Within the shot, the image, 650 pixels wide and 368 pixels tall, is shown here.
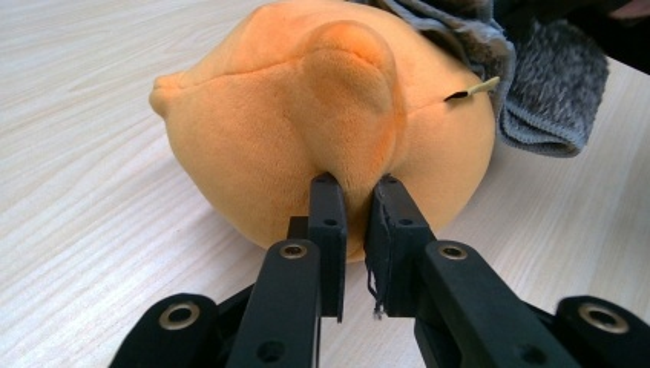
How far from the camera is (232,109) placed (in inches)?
3.96

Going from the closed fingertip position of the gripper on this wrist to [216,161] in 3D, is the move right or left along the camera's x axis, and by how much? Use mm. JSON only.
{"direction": "left", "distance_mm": 45}

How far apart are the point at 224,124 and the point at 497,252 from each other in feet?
0.562

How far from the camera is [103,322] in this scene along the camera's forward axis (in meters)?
0.146

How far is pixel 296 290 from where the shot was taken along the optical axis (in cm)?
6.0

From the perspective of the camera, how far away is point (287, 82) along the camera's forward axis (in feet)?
0.303

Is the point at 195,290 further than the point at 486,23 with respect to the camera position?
Yes

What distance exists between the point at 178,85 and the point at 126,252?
9.5 centimetres

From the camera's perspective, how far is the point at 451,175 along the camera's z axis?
11.9 centimetres

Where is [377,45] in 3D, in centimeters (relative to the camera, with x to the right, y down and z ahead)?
(1.4, -3.6, 8.5)

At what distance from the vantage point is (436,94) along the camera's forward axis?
12.1 centimetres

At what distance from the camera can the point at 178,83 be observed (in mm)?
122

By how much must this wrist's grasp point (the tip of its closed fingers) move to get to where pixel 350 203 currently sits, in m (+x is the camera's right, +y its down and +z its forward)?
(-0.002, -0.002, -0.015)

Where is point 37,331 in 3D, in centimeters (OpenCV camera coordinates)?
(-12.2, 6.3, 14.1)

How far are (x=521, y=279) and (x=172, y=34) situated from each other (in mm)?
313

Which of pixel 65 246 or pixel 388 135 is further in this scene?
pixel 65 246

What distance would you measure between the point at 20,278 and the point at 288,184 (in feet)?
0.471

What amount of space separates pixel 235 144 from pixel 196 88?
0.025 meters

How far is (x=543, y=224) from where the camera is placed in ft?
0.694

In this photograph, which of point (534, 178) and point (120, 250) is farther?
point (534, 178)

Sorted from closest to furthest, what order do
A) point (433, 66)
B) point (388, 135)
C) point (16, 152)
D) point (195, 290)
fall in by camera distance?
point (388, 135)
point (433, 66)
point (195, 290)
point (16, 152)

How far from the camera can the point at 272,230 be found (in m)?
0.118

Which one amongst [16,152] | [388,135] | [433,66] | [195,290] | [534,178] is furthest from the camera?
[534,178]

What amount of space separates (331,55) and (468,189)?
0.272 ft

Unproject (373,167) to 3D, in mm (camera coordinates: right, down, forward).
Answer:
(14, -5, 96)

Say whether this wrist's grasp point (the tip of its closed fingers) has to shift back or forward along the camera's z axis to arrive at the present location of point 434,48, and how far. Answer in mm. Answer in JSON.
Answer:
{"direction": "forward", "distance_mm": 21}

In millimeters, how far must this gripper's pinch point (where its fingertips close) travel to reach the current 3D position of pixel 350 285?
73
